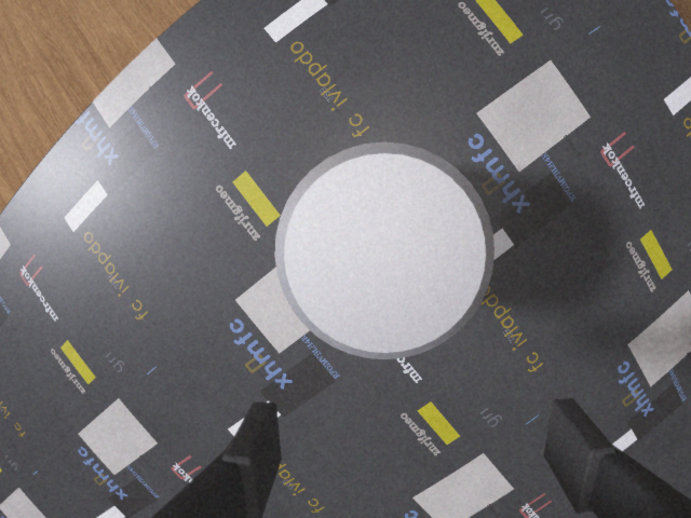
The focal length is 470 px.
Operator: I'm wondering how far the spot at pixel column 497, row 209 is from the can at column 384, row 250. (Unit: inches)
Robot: Close to 5.0 inches.
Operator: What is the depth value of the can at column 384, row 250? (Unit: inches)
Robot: Close to 6.0 inches.
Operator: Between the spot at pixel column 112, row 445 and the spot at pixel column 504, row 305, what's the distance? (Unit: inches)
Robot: Roughly 11.3 inches.
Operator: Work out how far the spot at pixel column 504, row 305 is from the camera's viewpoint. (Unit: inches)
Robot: Its depth is about 10.3 inches.
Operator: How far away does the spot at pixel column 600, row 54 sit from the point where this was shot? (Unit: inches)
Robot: Depth: 9.2 inches.
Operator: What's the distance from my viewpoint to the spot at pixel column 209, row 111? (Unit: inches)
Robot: Approximately 10.1 inches.
